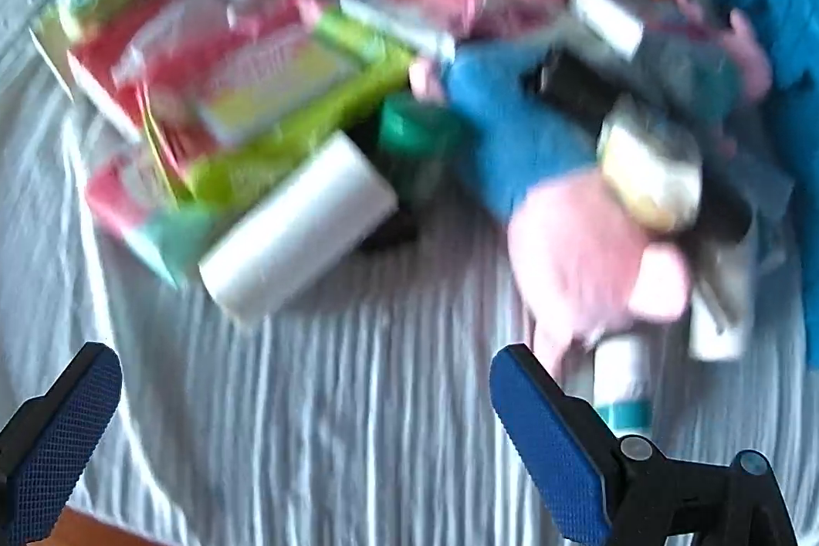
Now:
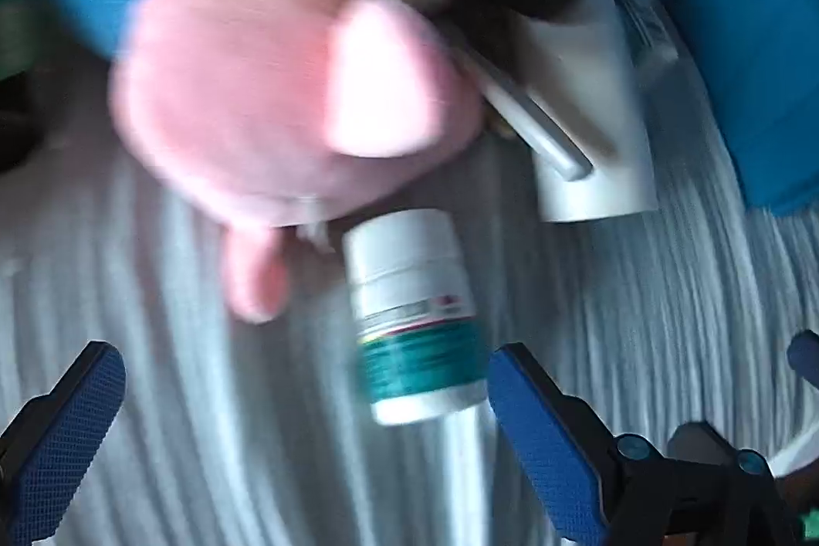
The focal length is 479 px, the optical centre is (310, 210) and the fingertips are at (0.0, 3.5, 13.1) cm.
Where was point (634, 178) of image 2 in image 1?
[741, 338]
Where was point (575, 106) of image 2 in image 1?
[723, 294]
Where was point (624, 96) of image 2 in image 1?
[748, 290]
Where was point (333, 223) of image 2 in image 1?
[600, 338]
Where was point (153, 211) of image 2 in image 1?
[489, 306]
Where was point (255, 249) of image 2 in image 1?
[559, 345]
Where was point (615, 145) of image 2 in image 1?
[737, 318]
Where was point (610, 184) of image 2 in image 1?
[728, 340]
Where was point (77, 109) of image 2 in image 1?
[437, 222]
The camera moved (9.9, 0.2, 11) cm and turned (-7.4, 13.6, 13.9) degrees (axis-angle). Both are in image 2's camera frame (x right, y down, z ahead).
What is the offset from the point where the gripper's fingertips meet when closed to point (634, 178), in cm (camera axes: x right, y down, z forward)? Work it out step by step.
Match in image 1: (741, 338)
Lens distortion: too large to triangulate
Estimated depth ≈ 13.3 cm
Right of the camera ≈ 10.9 cm
Down from the camera ≈ -1.1 cm
From the fingertips = (right, down, depth) − fingertips = (10.9, -1.1, 13.3) − (0.0, 3.5, 13.1) = (10.9, -4.6, 0.2) cm
Would the fingertips close on that exact spot? no
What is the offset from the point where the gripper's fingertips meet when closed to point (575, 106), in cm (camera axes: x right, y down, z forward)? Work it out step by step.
Match in image 1: (723, 294)
Lens distortion: too large to triangulate
Estimated depth ≈ 13.5 cm
Right of the camera ≈ 8.6 cm
Down from the camera ≈ -3.3 cm
From the fingertips = (right, down, depth) − fingertips = (8.6, -3.3, 13.5) − (0.0, 3.5, 13.1) = (8.6, -6.8, 0.4) cm
Would the fingertips close on that exact spot? no
